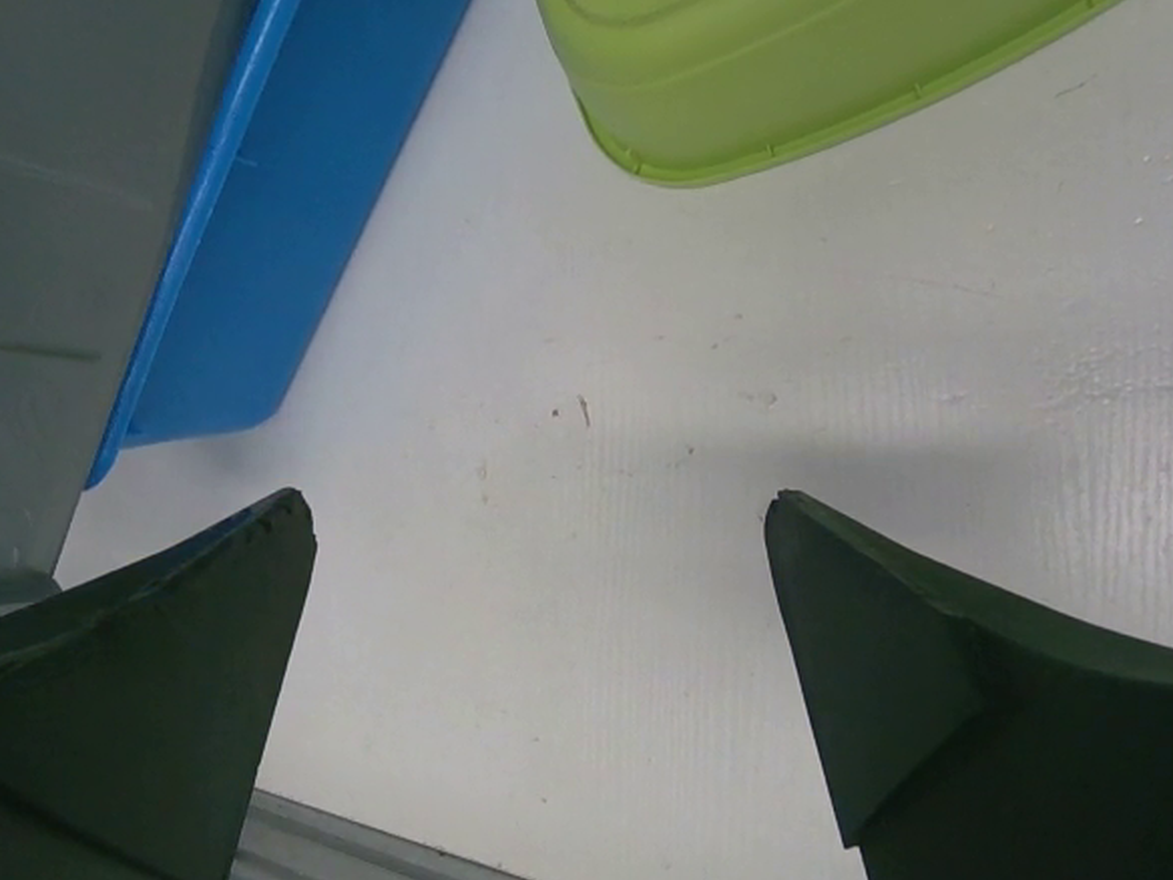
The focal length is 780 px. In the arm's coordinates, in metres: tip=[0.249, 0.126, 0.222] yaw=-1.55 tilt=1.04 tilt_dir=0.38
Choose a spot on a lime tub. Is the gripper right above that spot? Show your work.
Lime tub: at (726, 53)
Where the gripper would land: (796, 485)
Error right in the image ≈ -0.006 m
Error up in the image ≈ 0.157 m
Image right, in the arm's axes = (cos(yaw), sin(yaw)) = (cos(-1.55), sin(-1.55)) = (0.021, -1.000)
Image up, in the arm's axes = (-sin(yaw), cos(yaw)) = (1.000, 0.021)
Move = error right × image right + error up × image up = -0.006 × (0.021, -1.000) + 0.157 × (1.000, 0.021) = (0.157, 0.009) m
Target = tip + move = (0.249, 0.126) + (0.157, 0.009) = (0.406, 0.135) m
Length of the move = √(0.157² + 0.009²) = 0.157 m
Lined up (within 0.02 m)? 0.157 ≥ 0.02, so no
